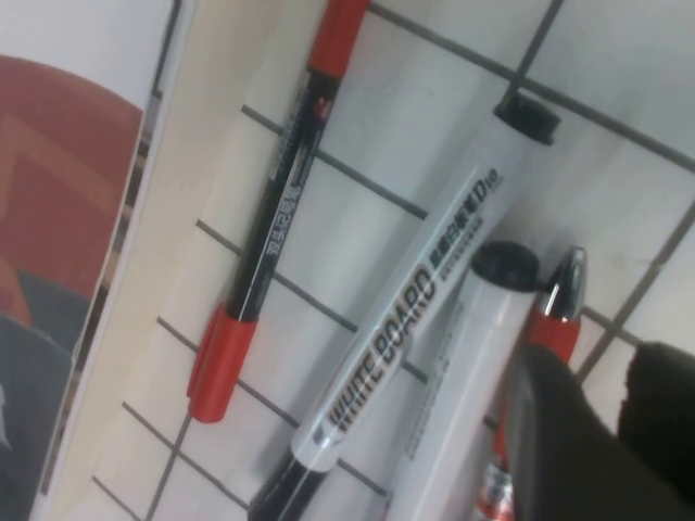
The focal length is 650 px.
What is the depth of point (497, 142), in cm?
14.9
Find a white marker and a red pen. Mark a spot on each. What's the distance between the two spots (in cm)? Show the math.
White marker: pixel (489, 178), depth ~ 15.1 cm
Red pen: pixel (230, 331), depth ~ 19.9 cm
Offset in the image plane ~ 7.8 cm
Depth offset = 19.9 - 15.1 = 4.8 cm
Total distance = sqrt(offset in the image plane**2 + depth offset**2) = sqrt(7.8**2 + 4.8**2) = 9.2 cm
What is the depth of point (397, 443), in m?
0.189
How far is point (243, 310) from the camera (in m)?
0.197
